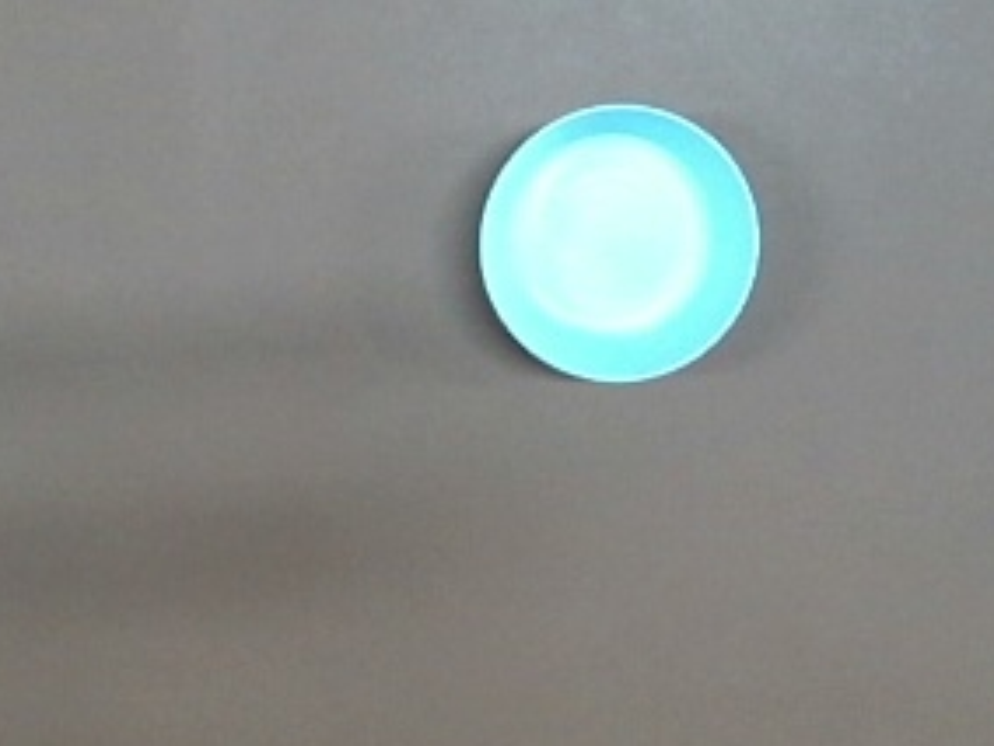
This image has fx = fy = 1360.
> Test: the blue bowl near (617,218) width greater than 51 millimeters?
yes
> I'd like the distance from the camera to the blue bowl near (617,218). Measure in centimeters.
Around 61.7 centimeters.
